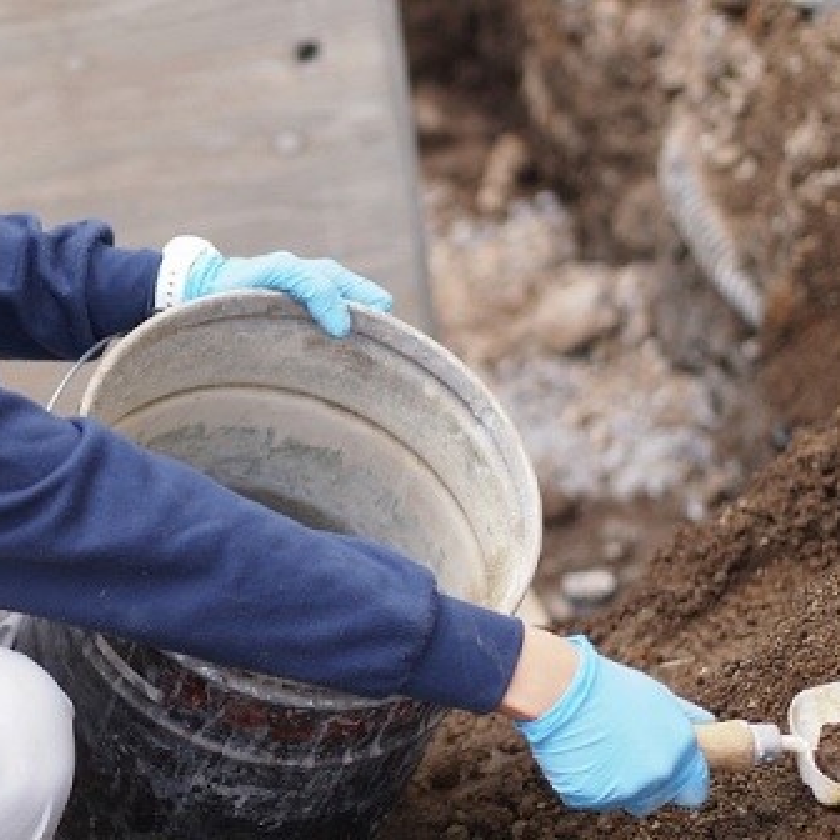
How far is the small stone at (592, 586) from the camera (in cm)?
370.3
